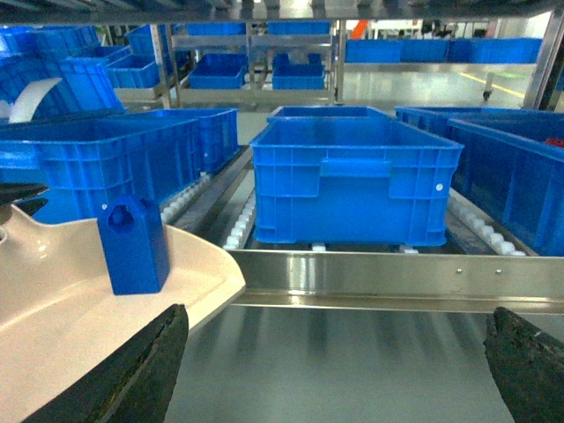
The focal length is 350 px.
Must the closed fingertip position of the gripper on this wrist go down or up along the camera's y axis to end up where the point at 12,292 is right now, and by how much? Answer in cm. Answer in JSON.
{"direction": "down", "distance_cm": 3.9}

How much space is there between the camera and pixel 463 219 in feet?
2.33

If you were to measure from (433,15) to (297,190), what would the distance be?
0.88 meters

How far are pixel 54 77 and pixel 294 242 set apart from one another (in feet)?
3.08

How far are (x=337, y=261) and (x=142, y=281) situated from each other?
0.30 metres

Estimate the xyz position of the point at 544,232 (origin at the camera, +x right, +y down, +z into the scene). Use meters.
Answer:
(0.411, 0.021, 0.566)

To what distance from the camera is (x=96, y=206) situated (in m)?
0.59

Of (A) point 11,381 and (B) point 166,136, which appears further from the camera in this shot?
(B) point 166,136

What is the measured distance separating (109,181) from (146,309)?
36.1cm

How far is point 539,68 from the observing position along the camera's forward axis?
1.06m

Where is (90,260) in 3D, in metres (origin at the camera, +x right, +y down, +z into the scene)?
(-0.193, 0.040, 0.338)

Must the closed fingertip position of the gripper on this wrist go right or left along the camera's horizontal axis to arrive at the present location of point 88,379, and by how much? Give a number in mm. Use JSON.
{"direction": "left", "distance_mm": 50}

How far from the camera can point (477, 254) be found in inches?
21.84

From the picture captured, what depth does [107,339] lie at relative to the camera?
276 mm

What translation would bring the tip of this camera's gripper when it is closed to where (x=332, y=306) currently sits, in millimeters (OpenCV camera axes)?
(60, 117, 466)

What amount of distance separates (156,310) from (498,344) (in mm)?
278

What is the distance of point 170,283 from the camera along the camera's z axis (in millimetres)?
332

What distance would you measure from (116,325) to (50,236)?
4.48 inches

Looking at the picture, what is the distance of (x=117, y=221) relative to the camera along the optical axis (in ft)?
0.98

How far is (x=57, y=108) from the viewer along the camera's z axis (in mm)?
1037

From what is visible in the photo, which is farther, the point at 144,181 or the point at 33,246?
the point at 144,181

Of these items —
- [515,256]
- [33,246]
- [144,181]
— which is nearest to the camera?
[33,246]

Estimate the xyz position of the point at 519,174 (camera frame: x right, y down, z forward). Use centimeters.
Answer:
(40.8, -8.1, 62.3)

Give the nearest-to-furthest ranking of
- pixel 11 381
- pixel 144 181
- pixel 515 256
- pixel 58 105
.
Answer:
pixel 11 381
pixel 515 256
pixel 144 181
pixel 58 105

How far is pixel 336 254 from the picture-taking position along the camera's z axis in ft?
1.72

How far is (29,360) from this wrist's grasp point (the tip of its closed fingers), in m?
0.27

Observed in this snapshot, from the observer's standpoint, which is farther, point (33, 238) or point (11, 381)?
point (33, 238)
